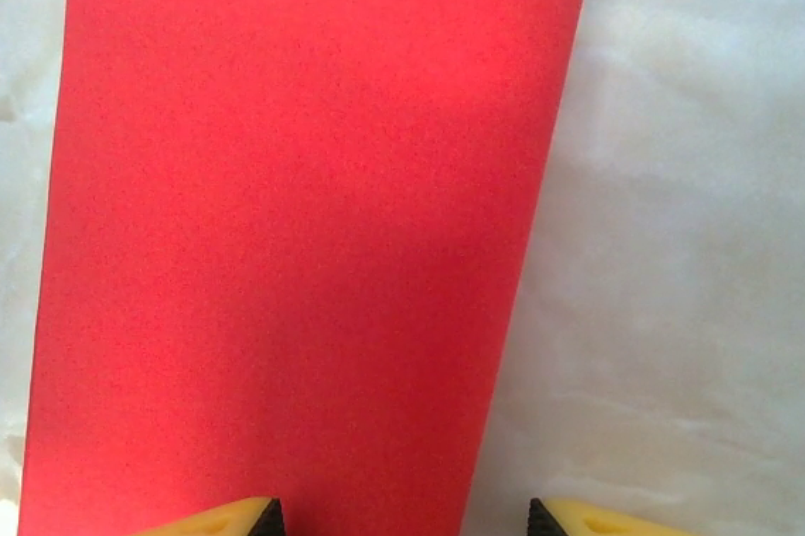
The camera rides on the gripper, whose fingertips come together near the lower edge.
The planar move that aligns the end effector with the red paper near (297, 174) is 2 centimetres left and 5 centimetres up.
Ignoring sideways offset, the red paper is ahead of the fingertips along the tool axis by 3 centimetres.
